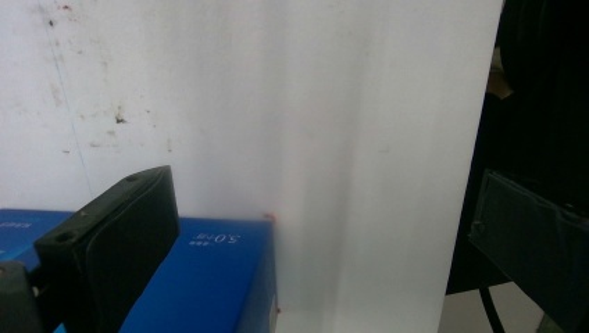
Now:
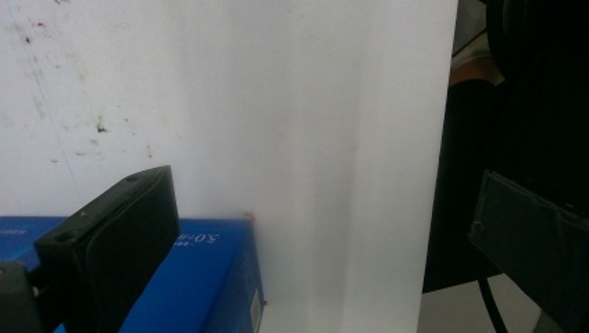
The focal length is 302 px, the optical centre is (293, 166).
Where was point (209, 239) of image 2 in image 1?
[229, 239]
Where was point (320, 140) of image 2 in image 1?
[350, 141]
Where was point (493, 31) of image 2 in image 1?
[506, 43]
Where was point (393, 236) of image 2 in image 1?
[419, 243]
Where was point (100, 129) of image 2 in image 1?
[119, 120]
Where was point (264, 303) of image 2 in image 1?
[278, 310]
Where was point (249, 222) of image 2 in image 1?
[269, 224]
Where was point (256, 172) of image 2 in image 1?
[281, 172]
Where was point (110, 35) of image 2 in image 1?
[139, 21]
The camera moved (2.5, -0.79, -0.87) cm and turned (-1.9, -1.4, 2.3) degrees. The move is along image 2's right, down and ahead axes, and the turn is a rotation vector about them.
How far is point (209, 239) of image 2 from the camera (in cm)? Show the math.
Same point in image 1: (229, 239)
Lens distortion: small
Corrected for the turn = (229, 239) rotated by (1.9, 1.4, -2.3) degrees = (240, 230)
Disparity in x = 240 - 209 = 31 px
Pixels from centre = 240 - 293 = -53 px
Depth = (focal length * move right - pixels from centre * move ahead) / disparity = (302 * 2.5 - (-53) * (-0.87)) / 31 = (755 - 46.11) / 31 = 708.89 / 31 = 22.9 cm
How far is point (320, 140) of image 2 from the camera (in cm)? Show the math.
Same point in image 1: (350, 141)
Lens distortion: small
Corrected for the turn = (350, 141) rotated by (1.9, 1.4, -2.3) degrees = (357, 128)
Disparity in x = 357 - 320 = 37 px
Pixels from centre = 357 - 293 = 64 px
Depth = (focal length * move right - pixels from centre * move ahead) / disparity = (302 * 2.5 - 64 * (-0.87)) / 37 = (755 - (-55.68)) / 37 = 810.68 / 37 = 21.9 cm
